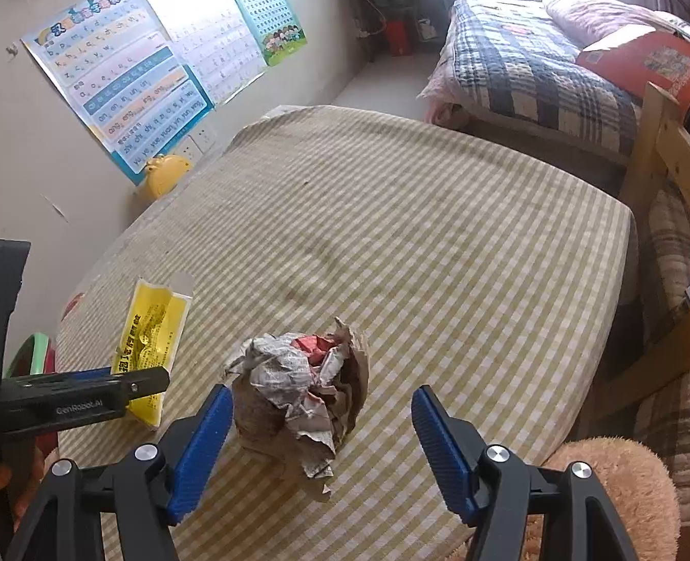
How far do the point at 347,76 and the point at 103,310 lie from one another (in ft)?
6.27

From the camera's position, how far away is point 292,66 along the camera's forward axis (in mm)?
1201

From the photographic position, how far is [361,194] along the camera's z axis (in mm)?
276

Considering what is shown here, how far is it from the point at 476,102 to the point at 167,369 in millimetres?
402

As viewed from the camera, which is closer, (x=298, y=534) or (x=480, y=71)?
(x=298, y=534)

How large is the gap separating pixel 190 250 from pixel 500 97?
0.39 metres

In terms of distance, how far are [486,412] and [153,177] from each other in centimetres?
83.1

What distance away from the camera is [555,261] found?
18.5 centimetres

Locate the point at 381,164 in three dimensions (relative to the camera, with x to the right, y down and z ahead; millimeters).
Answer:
(37, -115, 297)

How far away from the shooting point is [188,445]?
0.233ft

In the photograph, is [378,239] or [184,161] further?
[184,161]

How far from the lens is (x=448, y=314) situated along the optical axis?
0.19m

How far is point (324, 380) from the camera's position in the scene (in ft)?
0.46

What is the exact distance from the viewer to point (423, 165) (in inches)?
11.02

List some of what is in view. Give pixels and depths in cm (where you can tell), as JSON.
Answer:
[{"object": "bed", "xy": [552, 69]}, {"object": "yellow box", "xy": [150, 345], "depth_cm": 19.9}, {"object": "crumpled paper wad", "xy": [306, 391], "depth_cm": 13.3}]

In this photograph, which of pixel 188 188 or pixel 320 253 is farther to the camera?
pixel 188 188

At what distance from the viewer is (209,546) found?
13.1 centimetres

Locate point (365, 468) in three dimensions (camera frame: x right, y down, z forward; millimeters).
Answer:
(12, 99, 146)
